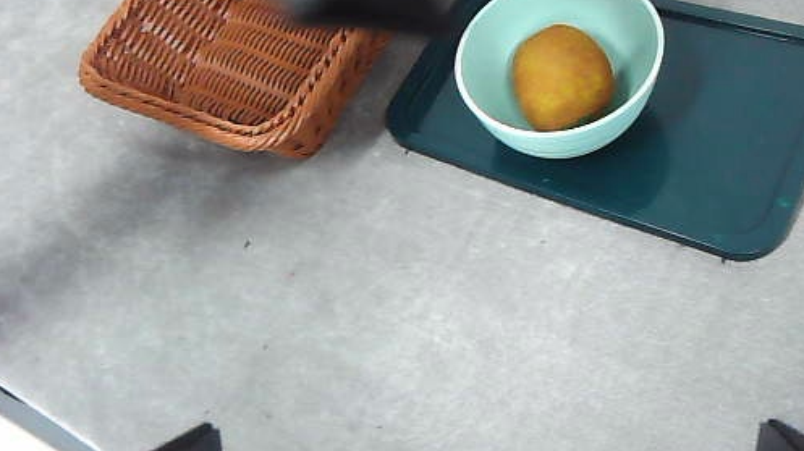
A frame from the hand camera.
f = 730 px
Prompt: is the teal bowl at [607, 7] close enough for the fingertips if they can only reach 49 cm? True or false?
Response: true

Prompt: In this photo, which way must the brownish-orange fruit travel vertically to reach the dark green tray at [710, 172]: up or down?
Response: down

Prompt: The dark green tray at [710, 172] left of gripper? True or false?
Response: false

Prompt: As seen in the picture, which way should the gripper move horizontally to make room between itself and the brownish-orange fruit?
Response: left

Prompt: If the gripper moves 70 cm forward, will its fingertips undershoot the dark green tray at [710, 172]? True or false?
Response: false

